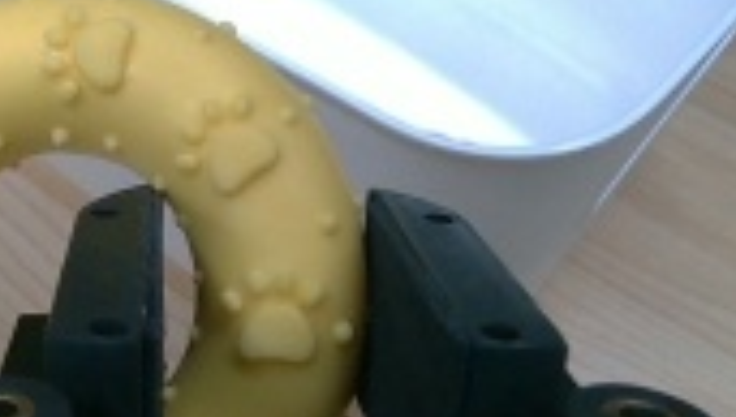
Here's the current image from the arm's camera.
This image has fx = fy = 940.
**Question:** What depth does the camera see the surface at (36, 191) at?
**Answer:** 0.321 m

**Question:** Say which is more distant from the camera: the surface at (299, 27) or the surface at (118, 264).
**Answer:** The surface at (299, 27)

**Question:** Find the distance between the surface at (83, 101) and the camera.
**Answer:** 0.092 m

**Question:** camera to the surface at (157, 139) distance pls
**Answer:** 0.093 m

